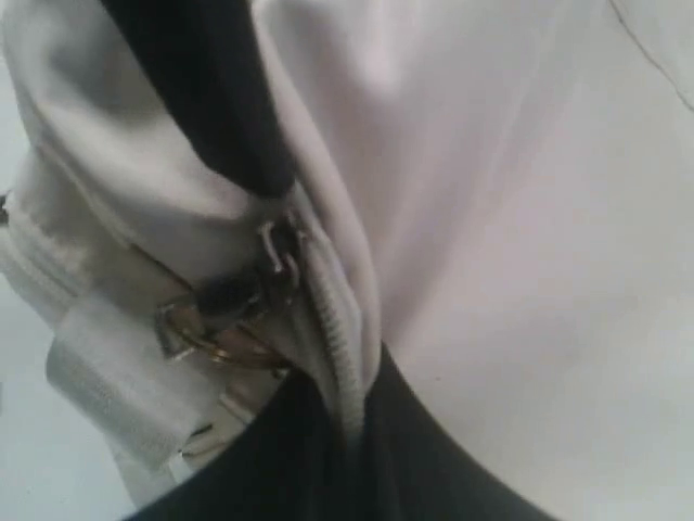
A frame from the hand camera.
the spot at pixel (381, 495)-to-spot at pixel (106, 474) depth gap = 0.20 m
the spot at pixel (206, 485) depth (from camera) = 0.06 m
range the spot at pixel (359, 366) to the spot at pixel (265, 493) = 0.04 m
